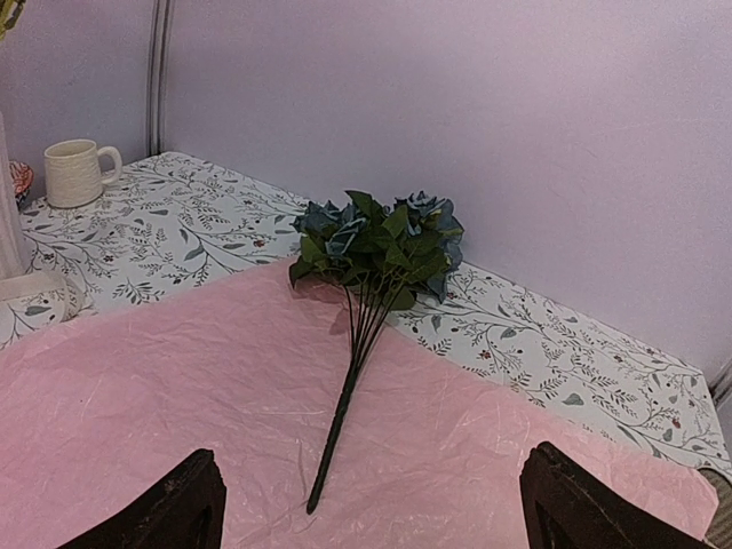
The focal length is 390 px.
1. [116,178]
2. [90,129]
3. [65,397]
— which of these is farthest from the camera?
[90,129]

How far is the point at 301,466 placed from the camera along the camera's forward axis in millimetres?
265

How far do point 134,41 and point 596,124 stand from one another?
810mm

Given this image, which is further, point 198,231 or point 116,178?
point 116,178

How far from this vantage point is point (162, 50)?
2.057 feet

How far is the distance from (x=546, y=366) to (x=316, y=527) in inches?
12.54

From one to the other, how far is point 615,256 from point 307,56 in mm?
549

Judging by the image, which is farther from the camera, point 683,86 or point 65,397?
point 683,86

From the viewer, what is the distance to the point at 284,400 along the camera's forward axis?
0.31 meters

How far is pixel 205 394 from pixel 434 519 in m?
0.21

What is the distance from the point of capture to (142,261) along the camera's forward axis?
1.385 feet

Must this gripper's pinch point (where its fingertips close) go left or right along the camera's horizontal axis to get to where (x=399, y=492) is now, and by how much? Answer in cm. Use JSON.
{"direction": "right", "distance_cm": 2.3}

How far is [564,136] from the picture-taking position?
17.39 inches

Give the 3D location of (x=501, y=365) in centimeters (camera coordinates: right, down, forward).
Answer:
(14.9, 10.3, 40.7)

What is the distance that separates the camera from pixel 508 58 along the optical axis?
0.43 metres

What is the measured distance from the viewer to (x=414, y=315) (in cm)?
45.3

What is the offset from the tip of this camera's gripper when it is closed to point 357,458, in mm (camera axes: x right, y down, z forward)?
(-9, 93, 187)

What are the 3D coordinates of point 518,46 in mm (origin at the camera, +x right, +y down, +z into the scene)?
(193, -289, 415)

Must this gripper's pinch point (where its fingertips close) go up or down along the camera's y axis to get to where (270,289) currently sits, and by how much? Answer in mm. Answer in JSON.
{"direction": "up", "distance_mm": 32}

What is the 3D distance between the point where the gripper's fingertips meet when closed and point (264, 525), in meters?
0.19

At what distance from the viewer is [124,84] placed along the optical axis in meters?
0.61

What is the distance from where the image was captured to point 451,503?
0.847 feet

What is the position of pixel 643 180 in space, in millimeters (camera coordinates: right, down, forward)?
(364, -122, 416)

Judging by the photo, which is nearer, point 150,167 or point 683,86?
point 683,86

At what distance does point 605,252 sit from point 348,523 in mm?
474

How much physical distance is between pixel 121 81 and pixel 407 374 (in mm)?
743

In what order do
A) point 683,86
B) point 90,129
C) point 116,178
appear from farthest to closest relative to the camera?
point 90,129 > point 116,178 > point 683,86
